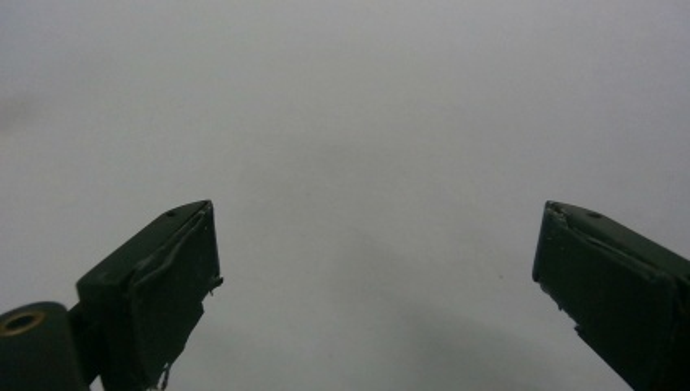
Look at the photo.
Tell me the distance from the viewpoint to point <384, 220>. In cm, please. Depth: 16.1 cm.
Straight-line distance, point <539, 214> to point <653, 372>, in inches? Around 4.2 in, point to point.
